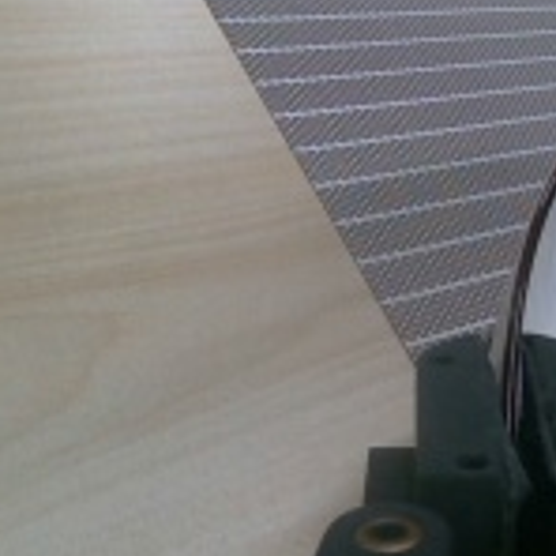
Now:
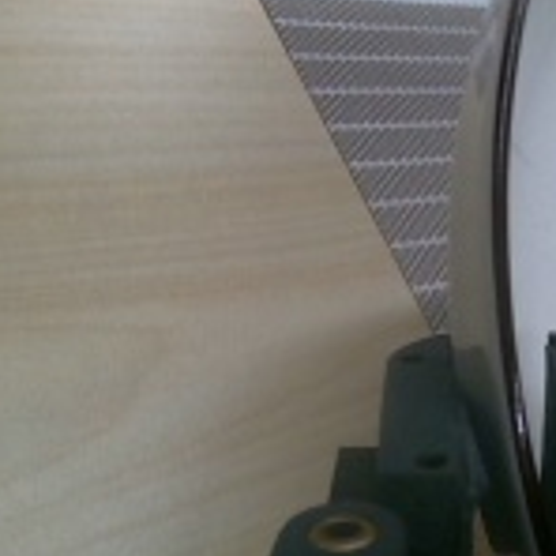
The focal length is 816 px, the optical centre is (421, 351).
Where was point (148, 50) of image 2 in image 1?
[97, 58]
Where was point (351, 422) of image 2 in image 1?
[294, 392]
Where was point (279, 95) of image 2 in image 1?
[225, 90]
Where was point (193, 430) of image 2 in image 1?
[144, 403]
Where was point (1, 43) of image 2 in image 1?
out of view
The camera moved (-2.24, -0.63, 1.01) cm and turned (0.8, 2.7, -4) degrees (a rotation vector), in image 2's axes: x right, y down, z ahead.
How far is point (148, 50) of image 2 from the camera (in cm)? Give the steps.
Same point in image 1: (97, 58)
Lens distortion: small
Without the rotation = (97, 58) rotated by (-0.8, -2.7, 4) degrees = (75, 42)
Parallax in x = 75 − 148 = -73 px
Pixels from centre = 75 − 421 = -346 px
Depth = (focal length × move right − pixels from centre × move ahead) / parallax = (816 × (-2.24) − (-346) × 1.01) / (-73) = (-1827.84 − (-349.46)) / (-73) = -1478.38 / (-73) = 20.3 cm
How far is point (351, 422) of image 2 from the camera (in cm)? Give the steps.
Same point in image 1: (294, 392)
Lens distortion: small
Without the rotation = (294, 392) rotated by (-0.8, -2.7, 4) degrees = (251, 393)
Parallax in x = 251 − 351 = -100 px
Pixels from centre = 251 − 421 = -170 px
Depth = (focal length × move right − pixels from centre × move ahead) / parallax = (816 × (-2.24) − (-170) × 1.01) / (-100) = (-1827.84 − (-171.7)) / (-100) = -1656.14 / (-100) = 16.6 cm
